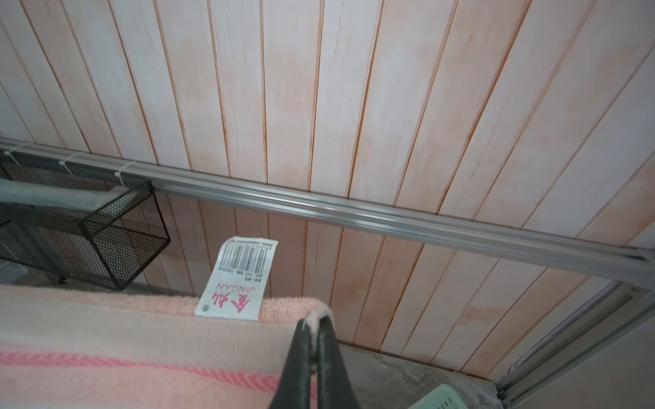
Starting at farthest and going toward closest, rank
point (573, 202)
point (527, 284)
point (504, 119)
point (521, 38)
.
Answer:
point (527, 284) → point (573, 202) → point (504, 119) → point (521, 38)

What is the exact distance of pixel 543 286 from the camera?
382mm

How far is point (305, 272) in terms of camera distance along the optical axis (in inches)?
19.11

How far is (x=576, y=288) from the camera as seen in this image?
1.214 feet

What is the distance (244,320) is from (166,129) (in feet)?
1.236

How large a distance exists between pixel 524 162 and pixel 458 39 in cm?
17.1

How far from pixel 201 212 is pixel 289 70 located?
12.10 inches

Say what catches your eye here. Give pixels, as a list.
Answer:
- white tag [237,279]

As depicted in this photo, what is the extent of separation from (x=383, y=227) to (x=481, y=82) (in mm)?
207

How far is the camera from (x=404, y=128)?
0.305 metres

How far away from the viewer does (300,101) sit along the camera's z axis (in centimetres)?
31.6

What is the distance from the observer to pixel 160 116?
367 mm

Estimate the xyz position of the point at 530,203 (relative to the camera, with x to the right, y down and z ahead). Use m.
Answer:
(0.304, 0.004, 0.317)

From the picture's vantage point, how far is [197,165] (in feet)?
1.318

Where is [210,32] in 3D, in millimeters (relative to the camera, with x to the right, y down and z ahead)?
(-131, -203, 295)

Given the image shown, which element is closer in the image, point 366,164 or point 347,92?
point 347,92

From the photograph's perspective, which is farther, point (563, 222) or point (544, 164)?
point (563, 222)

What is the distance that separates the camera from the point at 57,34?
0.331 m
